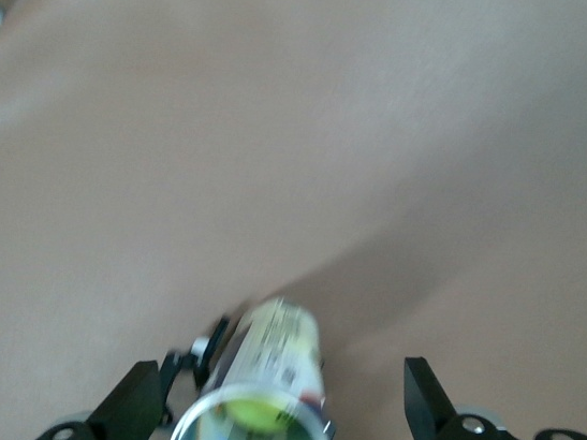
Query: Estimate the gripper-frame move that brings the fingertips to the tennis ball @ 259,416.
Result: left: 0.020 metres; down: 0.073 metres; forward: 0.080 metres
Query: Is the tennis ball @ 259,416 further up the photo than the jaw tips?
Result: no
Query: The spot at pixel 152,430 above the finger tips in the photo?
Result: no
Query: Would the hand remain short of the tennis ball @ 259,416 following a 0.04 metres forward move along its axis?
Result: yes
